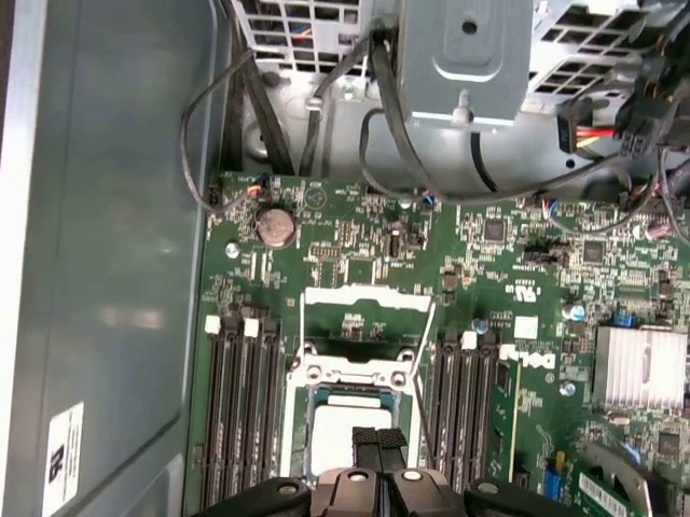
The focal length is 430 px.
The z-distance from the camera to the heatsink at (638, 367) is 23 cm.
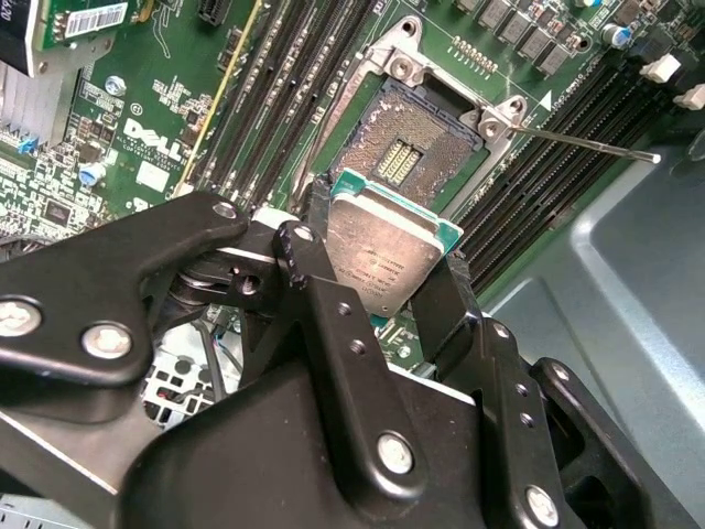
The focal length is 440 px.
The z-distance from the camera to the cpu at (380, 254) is 15 cm.
